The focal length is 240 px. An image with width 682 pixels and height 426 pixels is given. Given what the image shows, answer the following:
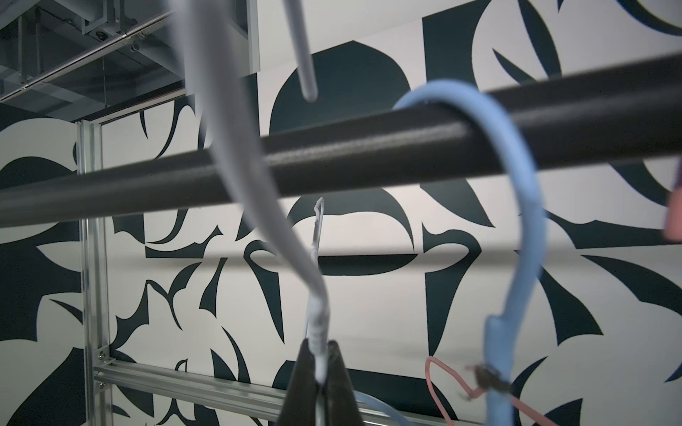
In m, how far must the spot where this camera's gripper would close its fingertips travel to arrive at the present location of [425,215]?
0.274

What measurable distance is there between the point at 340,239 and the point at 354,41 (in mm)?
282

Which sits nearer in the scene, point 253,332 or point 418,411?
point 418,411

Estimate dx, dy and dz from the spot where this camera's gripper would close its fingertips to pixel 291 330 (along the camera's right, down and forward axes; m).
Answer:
(-0.062, 0.130, 0.306)

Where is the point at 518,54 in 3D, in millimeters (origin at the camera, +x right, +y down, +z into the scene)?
(234, -184, 293)

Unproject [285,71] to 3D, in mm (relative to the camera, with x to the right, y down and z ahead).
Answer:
(-71, -221, 396)

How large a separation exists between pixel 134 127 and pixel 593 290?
0.805m

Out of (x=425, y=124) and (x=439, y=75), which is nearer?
(x=425, y=124)

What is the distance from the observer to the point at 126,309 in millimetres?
531

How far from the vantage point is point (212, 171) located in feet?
0.259

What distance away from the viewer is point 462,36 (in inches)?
12.30

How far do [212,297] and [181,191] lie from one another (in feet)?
1.417

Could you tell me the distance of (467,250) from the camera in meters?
0.314

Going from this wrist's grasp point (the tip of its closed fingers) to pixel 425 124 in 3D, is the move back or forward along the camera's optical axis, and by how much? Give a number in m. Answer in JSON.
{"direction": "back", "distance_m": 0.038}

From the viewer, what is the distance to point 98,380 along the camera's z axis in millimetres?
527

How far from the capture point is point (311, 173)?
0.219ft

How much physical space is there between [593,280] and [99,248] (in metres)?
0.865

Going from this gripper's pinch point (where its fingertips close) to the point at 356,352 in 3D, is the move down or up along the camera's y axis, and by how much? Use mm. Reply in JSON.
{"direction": "down", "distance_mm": 147}

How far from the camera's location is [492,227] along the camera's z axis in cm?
30.4

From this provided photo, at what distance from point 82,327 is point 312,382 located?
28.75 inches

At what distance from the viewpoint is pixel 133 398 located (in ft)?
1.729

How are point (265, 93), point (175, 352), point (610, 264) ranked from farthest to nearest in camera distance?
point (175, 352), point (265, 93), point (610, 264)

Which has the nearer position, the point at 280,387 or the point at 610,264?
the point at 610,264

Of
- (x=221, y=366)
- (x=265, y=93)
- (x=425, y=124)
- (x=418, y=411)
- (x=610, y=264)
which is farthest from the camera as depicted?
(x=221, y=366)

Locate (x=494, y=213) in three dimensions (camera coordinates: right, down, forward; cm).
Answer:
(21.1, -0.1, 30.3)

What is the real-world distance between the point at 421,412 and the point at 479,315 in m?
0.156

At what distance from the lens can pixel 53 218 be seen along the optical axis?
0.356 ft
